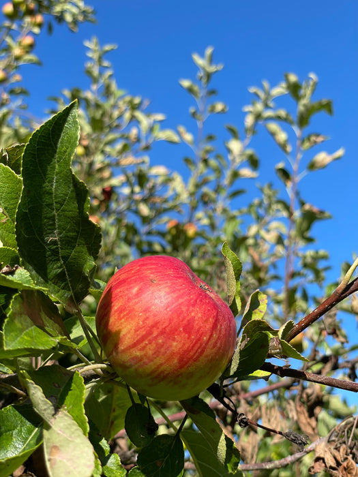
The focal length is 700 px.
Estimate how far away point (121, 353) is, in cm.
36.1
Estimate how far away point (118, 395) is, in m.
0.452
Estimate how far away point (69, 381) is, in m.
0.334
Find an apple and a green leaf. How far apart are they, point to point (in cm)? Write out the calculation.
Apple: pixel (165, 329), depth ≈ 35.8 cm
Green leaf: pixel (55, 212), depth ≈ 34.8 cm
Difference in the image plane ≈ 8.1 cm
Depth difference = 35.8 - 34.8 = 1.0 cm
Distance = √(difference in the image plane² + depth difference²) = √(8.1² + 1.0²) = 8.2 cm
